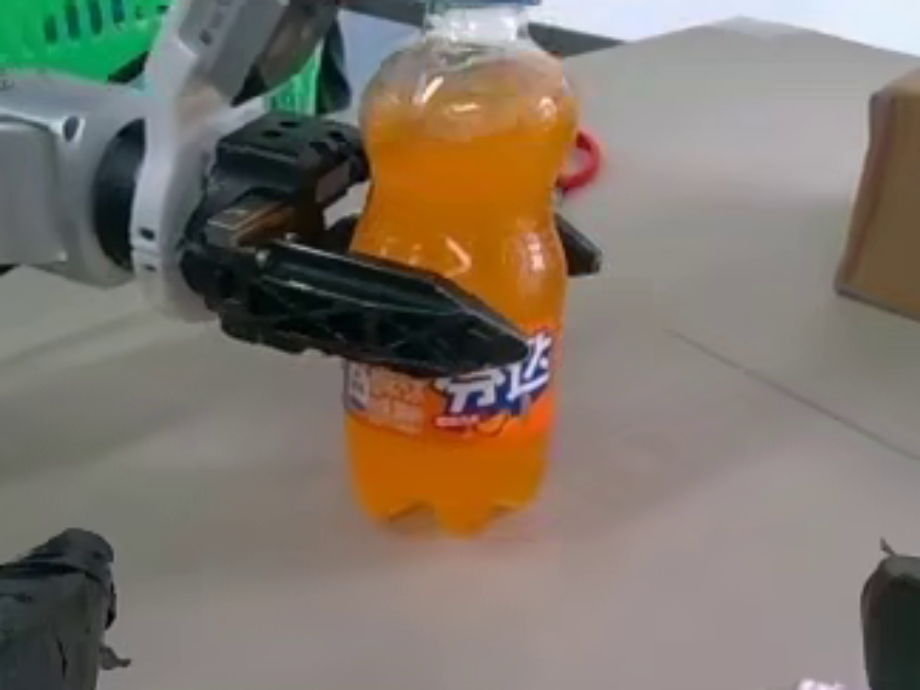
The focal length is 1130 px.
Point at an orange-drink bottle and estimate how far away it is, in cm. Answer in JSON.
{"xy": [467, 109], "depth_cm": 26.8}
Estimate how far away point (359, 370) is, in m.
0.31
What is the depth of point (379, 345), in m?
0.29
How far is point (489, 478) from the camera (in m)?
0.32
